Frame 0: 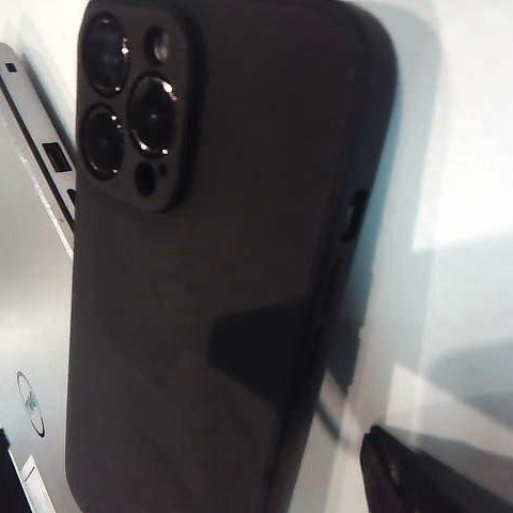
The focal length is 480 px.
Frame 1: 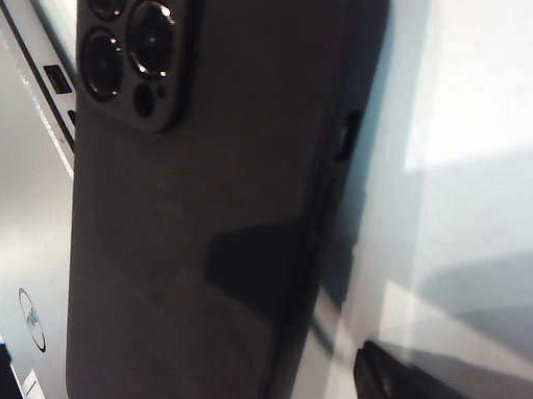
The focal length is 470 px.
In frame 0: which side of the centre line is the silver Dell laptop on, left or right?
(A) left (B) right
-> A
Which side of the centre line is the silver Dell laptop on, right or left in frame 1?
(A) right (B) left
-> B
